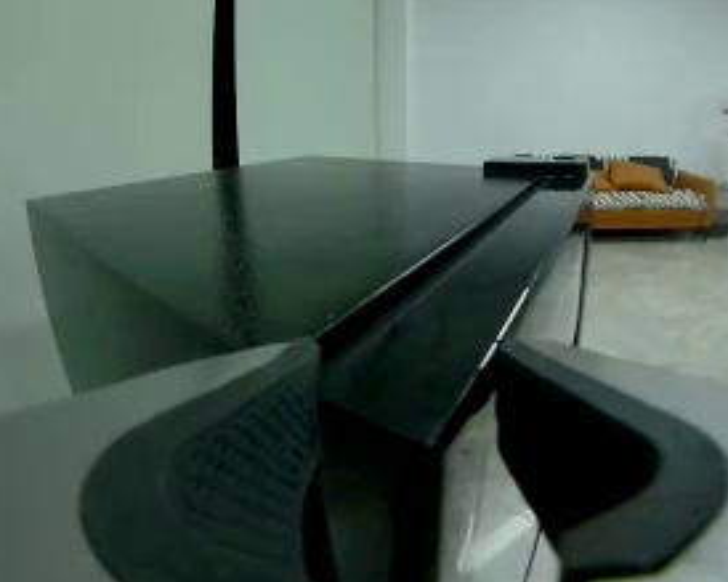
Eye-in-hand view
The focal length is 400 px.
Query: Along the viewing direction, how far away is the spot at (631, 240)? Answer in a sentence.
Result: From the viewpoint of this photo, the spot at (631, 240) is 303.6cm away.
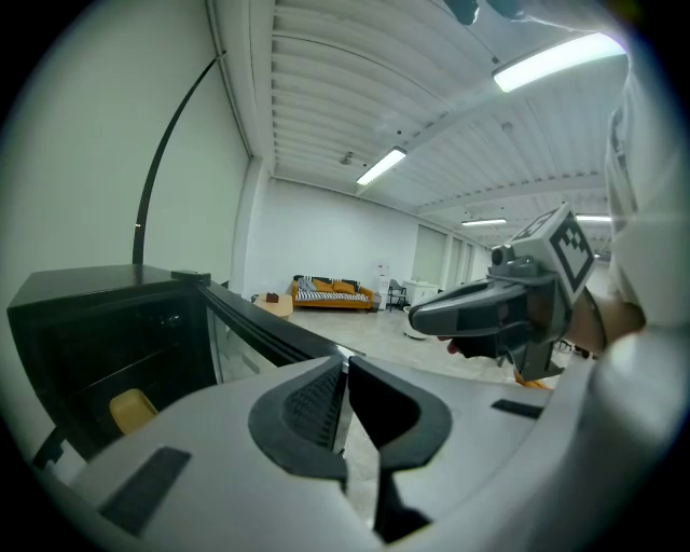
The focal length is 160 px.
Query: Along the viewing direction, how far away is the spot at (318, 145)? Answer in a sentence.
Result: From the viewpoint of this photo, the spot at (318, 145) is 225.6cm away.
